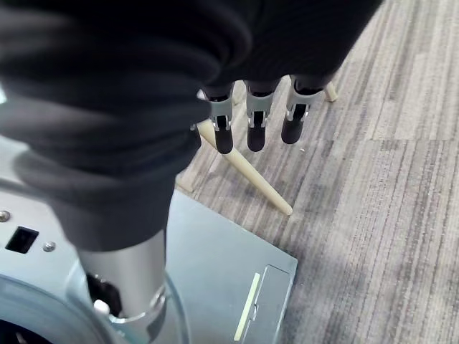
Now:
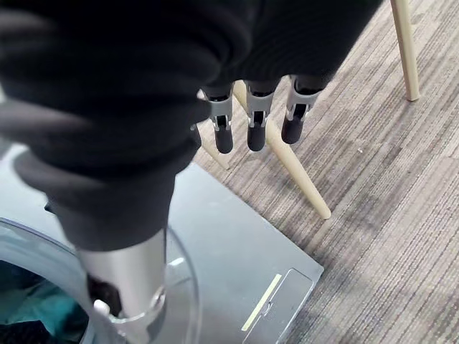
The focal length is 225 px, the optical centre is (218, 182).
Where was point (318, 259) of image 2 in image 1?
[291, 253]
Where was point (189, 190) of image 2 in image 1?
hidden
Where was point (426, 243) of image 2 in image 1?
[372, 214]
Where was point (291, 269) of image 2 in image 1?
[268, 266]
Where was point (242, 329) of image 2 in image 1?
[235, 339]
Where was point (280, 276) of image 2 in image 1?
[258, 275]
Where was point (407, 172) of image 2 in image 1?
[342, 159]
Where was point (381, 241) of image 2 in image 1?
[337, 222]
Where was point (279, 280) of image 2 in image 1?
[259, 280]
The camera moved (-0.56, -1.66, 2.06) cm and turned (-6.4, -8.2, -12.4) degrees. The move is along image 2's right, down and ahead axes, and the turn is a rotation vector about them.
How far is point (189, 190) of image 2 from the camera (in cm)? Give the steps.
In image 1: hidden, so can't triangulate
Depth by eye ≈ 20.7 cm
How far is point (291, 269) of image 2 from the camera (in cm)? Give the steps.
In image 1: (268, 266)
Lens distortion: small
With the camera's turn undone = (268, 266) rotated by (6.4, 8.2, 12.4) degrees = (283, 253)
Shift in y = 253 - 269 = -16 px
Pixels from centre = 253 - 182 = 71 px
Depth = (focal length × move down - pixels from centre × move ahead) / shift = (225 × (-1.66) - 71 × 2.06) / (-16) = (-373.5 - 146.26) / (-16) = -519.76 / (-16) = 32.5 cm
